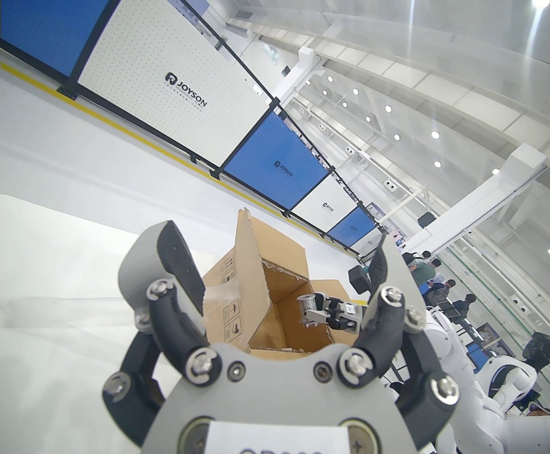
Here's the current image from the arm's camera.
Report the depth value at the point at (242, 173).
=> It's roughly 2.747 meters from the lens.
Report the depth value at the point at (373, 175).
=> It's roughly 8.784 meters from the lens.
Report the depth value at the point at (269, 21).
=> It's roughly 7.760 meters from the lens.
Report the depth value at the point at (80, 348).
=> It's roughly 0.295 meters from the lens.
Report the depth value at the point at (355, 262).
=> It's roughly 5.558 meters from the lens.
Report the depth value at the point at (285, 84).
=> It's roughly 7.842 meters from the lens.
